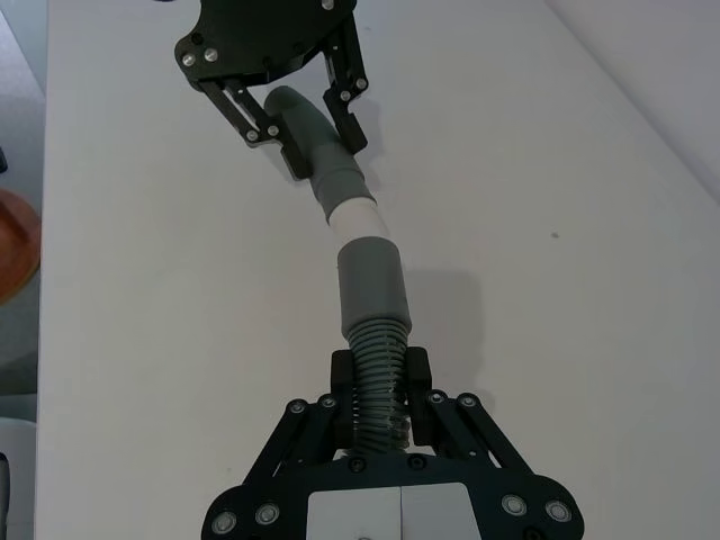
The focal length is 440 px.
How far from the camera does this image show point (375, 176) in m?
0.305

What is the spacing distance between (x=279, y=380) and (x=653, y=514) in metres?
0.200

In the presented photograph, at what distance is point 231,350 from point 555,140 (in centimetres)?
28.9

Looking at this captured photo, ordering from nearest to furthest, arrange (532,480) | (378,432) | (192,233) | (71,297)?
(532,480)
(378,432)
(71,297)
(192,233)

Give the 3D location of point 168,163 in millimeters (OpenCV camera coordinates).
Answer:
(-122, -67, 278)

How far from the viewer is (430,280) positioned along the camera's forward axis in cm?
26.9

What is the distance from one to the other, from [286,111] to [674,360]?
26.6 cm

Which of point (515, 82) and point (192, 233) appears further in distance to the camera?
point (515, 82)

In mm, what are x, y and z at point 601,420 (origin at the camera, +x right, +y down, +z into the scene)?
(131, 82, 240)

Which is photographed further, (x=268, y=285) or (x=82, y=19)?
(x=82, y=19)

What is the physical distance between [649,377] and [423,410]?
0.621 feet

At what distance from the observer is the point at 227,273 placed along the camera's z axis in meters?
0.248

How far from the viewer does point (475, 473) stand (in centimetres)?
10.4

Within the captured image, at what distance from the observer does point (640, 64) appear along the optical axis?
386 millimetres

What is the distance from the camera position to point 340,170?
7.70 inches

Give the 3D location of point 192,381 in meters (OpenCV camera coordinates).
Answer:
(-0.083, 0.055, 0.215)

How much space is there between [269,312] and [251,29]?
0.447ft

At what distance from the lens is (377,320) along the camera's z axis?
158 mm

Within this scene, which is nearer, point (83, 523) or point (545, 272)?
point (83, 523)

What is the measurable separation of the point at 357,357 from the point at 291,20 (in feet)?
0.470

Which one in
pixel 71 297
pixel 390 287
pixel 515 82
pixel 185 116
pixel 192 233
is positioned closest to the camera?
pixel 390 287

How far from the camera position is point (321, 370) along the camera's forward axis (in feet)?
0.752

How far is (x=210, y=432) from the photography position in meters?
0.205
